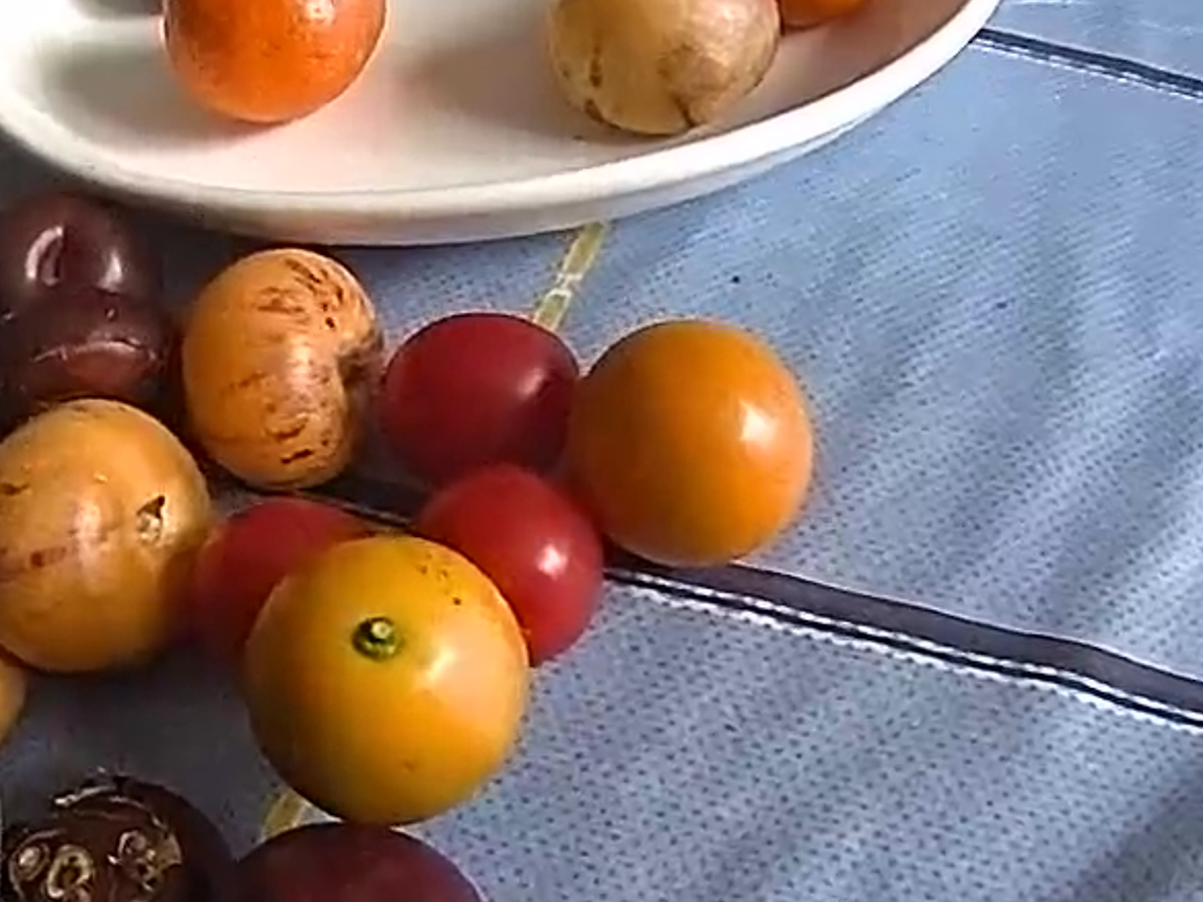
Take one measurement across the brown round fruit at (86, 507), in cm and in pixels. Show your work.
True span ≈ 4.3 cm
Edges: (46, 669), (113, 402)
Apparent span = √((113 - 46)² + (669 - 402)²) = 275 px
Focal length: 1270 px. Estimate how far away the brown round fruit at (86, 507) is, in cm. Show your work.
Depth = focal length · true span / apparent span = 1270 · 4.3 / 275 = 19.9 cm
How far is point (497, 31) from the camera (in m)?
0.27
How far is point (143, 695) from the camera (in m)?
0.21
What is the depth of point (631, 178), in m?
0.20
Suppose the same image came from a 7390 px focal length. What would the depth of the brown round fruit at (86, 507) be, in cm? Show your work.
Depth = focal length · true span / apparent span = 7390 · 4.3 / 275 = 115.6 cm
